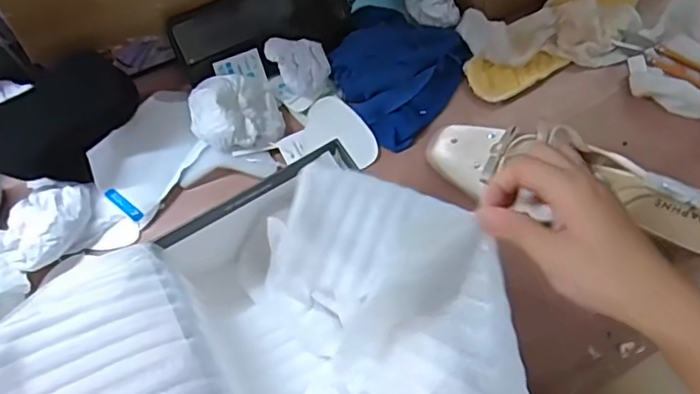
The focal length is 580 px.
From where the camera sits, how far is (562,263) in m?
0.32

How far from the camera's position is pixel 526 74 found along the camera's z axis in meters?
0.55

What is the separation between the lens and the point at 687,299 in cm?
29.3

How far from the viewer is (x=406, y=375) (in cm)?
36.7

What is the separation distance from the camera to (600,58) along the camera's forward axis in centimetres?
55.6

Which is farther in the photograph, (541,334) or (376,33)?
(376,33)

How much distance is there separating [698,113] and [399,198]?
30.7cm

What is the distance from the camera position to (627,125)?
52.3cm

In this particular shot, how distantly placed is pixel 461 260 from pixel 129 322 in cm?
21.7

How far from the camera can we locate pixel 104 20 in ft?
1.69

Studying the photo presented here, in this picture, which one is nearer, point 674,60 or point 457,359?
point 457,359

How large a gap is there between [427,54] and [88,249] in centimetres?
35.1

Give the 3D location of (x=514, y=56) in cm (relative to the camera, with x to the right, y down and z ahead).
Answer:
(15.3, -13.0, 53.2)

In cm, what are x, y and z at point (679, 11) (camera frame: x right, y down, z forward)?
(31.6, -17.7, 54.2)

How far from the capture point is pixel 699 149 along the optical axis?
502mm

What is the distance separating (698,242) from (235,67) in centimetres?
42.1

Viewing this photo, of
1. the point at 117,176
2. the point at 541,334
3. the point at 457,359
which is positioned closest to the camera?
the point at 457,359

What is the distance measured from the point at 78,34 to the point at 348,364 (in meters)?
0.37

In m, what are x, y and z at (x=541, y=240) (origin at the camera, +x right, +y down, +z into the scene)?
(0.110, 0.025, 0.329)

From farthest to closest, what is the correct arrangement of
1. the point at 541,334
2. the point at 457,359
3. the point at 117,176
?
the point at 117,176
the point at 541,334
the point at 457,359

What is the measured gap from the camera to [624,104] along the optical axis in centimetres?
53.3

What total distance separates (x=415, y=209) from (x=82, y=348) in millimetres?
224
